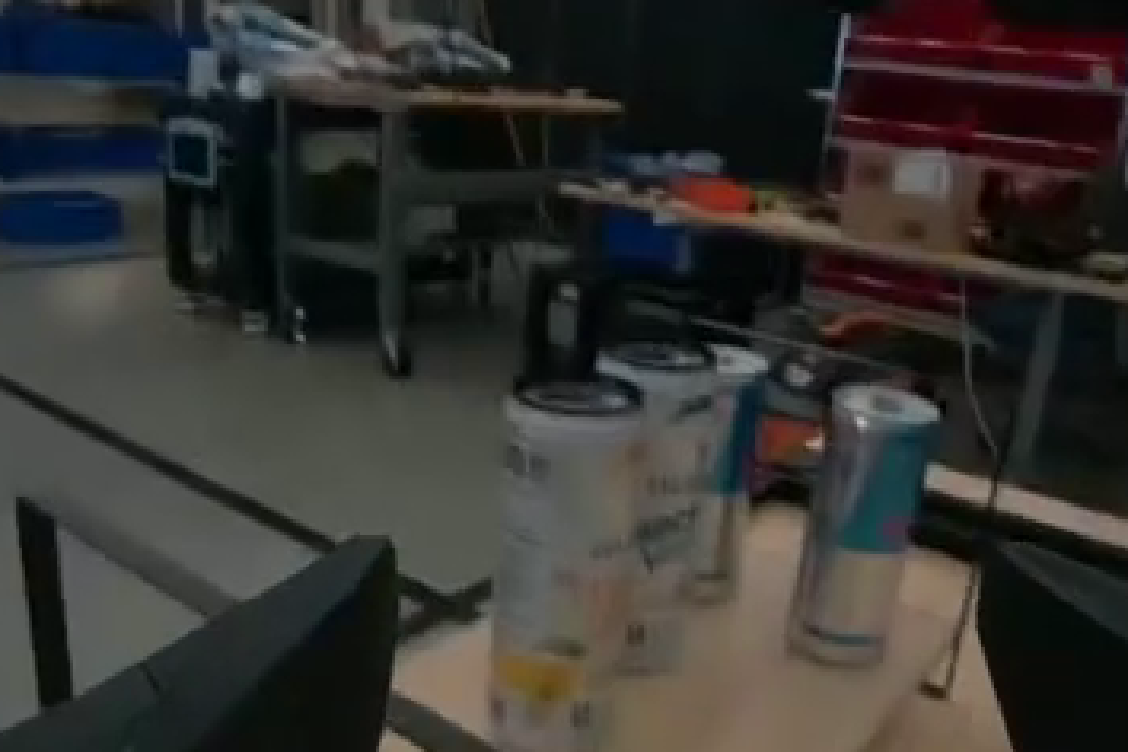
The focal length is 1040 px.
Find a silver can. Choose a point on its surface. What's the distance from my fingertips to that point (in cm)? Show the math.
Where the fingertips would meet: at (717, 598), depth ~ 11.0 cm
Silver can: at (881, 419), depth ~ 48.6 cm
Forward = object depth - fingertip depth = 48.6 - 11.0 = 37.6 cm
Right of the fingertips ~ 11.2 cm
Down from the fingertips ~ -1.9 cm
Straight-line distance = sqrt(forward**2 + right**2 + down**2) = sqrt(37.6**2 + 11.2**2 + (-1.9)**2) = 39.3 cm
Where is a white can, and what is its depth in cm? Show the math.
Pixel: (575, 422)
Edge pixels: (502, 563), (636, 573)
Apparent size = sqrt((636 - 502)**2 + (573 - 563)**2) = 134 px
Real size ~ 5.4 cm
Distance = focal length * real size / apparent size = 1040 * 5.4 / 134 = 41.9 cm
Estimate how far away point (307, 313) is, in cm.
401.1
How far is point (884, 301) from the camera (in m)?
3.395
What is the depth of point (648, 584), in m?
0.484
